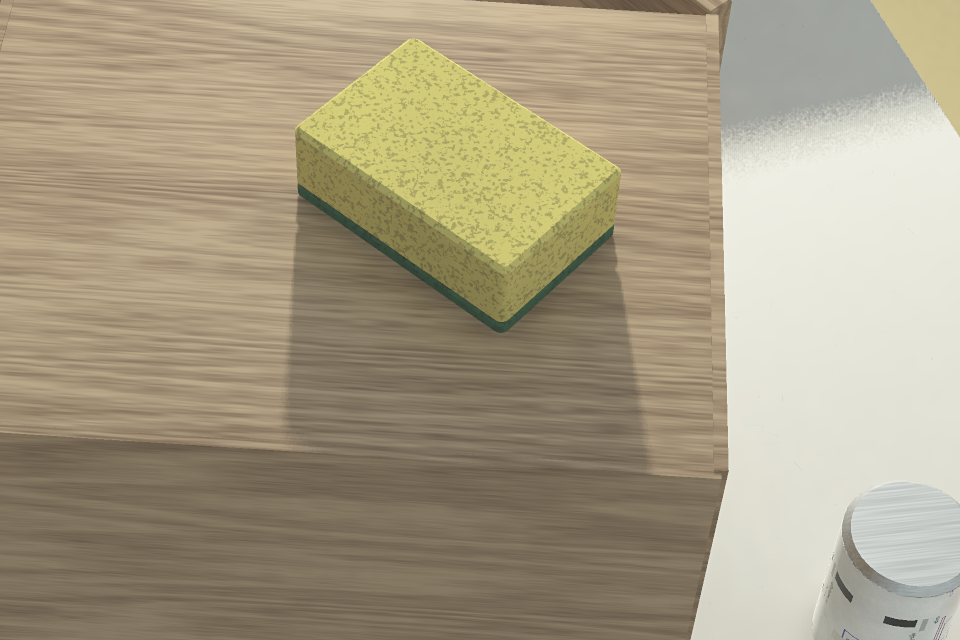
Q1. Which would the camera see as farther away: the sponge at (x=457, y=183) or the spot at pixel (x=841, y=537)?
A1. spot at pixel (x=841, y=537)

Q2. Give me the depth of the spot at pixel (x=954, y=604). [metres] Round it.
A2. 1.14

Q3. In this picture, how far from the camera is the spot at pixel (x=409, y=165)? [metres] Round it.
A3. 0.83

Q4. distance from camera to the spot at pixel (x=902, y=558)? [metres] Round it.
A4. 1.13

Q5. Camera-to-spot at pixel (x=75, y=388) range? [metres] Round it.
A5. 0.81

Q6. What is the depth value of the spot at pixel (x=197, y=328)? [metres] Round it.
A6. 0.83

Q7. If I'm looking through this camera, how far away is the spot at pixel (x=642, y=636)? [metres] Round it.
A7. 0.89

